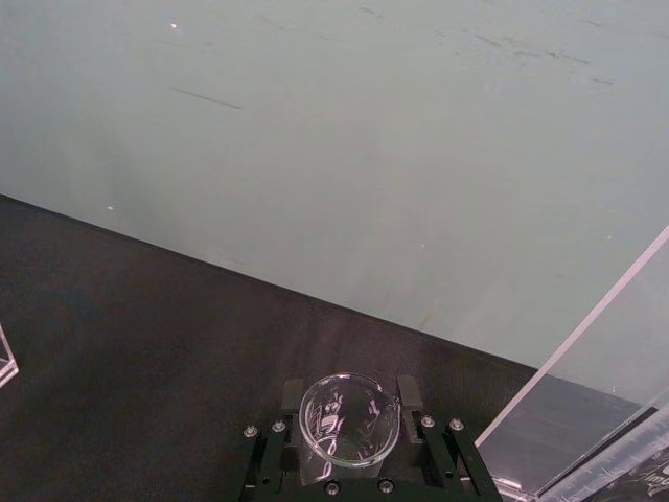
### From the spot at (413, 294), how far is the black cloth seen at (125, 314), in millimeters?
598

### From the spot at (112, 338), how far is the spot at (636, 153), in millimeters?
629

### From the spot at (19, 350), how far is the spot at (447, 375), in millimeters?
258

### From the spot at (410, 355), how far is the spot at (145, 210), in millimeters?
665

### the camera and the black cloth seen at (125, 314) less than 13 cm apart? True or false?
false

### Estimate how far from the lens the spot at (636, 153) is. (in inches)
21.0

